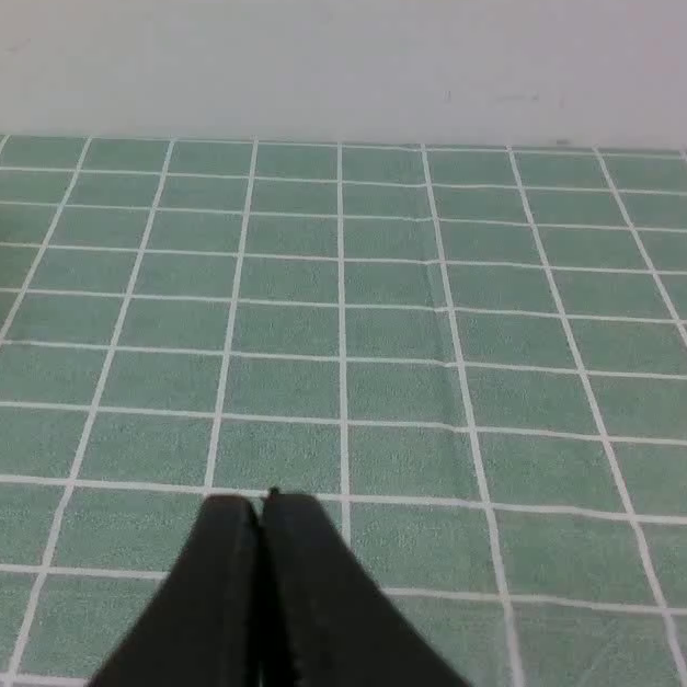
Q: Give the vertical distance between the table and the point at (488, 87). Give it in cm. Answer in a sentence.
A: Measured up from the table, the point at (488, 87) is at 4cm.
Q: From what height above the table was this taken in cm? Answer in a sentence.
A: The camera is 24cm above the table.
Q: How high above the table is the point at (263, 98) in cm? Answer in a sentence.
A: The point at (263, 98) is 3cm above the table.
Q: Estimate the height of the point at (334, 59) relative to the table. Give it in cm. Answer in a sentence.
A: The point at (334, 59) is 5cm above the table.
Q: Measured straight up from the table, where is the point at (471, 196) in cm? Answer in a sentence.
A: Measured up from the table, the point at (471, 196) is at 0cm.
